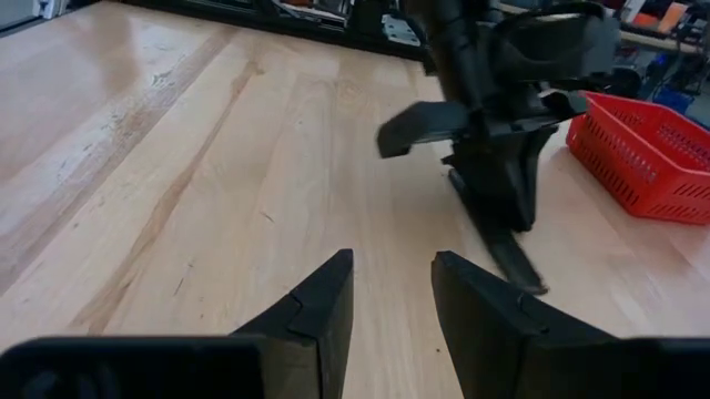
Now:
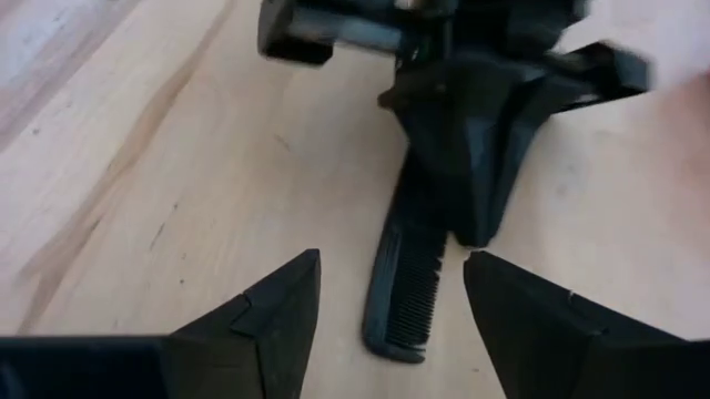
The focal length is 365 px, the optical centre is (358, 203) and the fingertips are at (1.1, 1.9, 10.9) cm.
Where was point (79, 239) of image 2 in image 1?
[116, 297]
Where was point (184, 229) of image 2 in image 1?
[199, 281]
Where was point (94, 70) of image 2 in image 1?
[117, 180]
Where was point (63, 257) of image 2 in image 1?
[105, 309]
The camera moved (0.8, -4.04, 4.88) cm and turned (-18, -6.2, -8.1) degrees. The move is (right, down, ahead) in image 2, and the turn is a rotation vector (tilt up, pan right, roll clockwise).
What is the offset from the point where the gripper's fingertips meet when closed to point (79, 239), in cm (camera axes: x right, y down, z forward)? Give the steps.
Same point in image 1: (116, 297)
Lens distortion: small
Corrected for the turn = (116, 297) rotated by (18, 6.2, 8.1) degrees = (170, 149)
Parallax in x = 170 - 79 = 91 px
Pixels from centre = 170 - 358 = -188 px
Depth = (focal length * move right - pixels from centre * move ahead) / parallax = (365 * 0.8 - (-188) * 4.88) / 91 = (292 - (-917.44)) / 91 = 1209.44 / 91 = 13.3 cm
Right of the camera ~ -10.4 cm
Down from the camera ~ 1.3 cm
From the fingertips = (right, down, depth) - fingertips = (-10.4, 1.3, 13.3) - (1.1, 1.9, 10.9) = (-11.5, -0.6, 2.4) cm
Is that point where the fingertips would close? no
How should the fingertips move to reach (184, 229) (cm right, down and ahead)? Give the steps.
Same point in image 1: (199, 281)
Lens distortion: small
Corrected for the turn = (199, 281) rotated by (18, 6.2, 8.1) degrees = (244, 145)
Parallax in y = 145 - 229 = -84 px
Pixels from centre = 145 - 203 = -58 px
Depth = (focal length * move down - pixels from centre * move ahead) / parallax = (365 * (-4.04) - (-58) * 4.88) / (-84) = (-1474.6 - (-283.04)) / (-84) = -1191.56 / (-84) = 14.2 cm
Right of the camera = (x - centre x) * depth / focal length = (184 - 358) * 14.2 / 365 = -6.8 cm
Down from the camera = (y - centre y) * depth / focal length = (229 - 203) * 14.2 / 365 = 1.0 cm
From the fingertips = (right, down, depth) - fingertips = (-6.8, 1.0, 14.2) - (1.1, 1.9, 10.9) = (-7.9, -0.9, 3.3) cm
Is that point where the fingertips would close? no
